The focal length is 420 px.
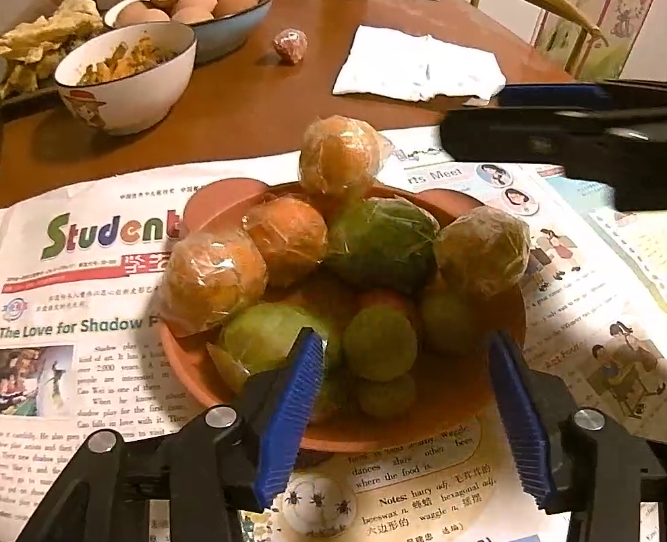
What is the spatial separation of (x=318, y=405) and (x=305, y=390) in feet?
0.148

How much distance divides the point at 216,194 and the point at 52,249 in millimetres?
111

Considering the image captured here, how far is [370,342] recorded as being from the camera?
139mm

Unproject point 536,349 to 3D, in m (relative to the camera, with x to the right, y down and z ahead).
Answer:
(0.099, 0.041, 0.186)

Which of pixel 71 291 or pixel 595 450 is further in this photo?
pixel 71 291

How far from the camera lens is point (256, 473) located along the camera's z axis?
2.79 inches

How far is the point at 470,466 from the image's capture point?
0.152m

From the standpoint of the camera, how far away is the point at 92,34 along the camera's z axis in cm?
35.4

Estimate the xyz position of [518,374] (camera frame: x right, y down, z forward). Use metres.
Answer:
(0.043, 0.025, 0.090)

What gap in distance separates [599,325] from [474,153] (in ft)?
0.457

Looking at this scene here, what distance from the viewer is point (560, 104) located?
167 mm

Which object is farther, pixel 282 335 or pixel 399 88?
pixel 399 88

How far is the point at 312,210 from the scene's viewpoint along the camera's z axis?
187 mm

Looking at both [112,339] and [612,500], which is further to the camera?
[112,339]

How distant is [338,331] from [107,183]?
0.597 feet

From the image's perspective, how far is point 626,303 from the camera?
0.671ft

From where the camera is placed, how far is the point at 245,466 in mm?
73
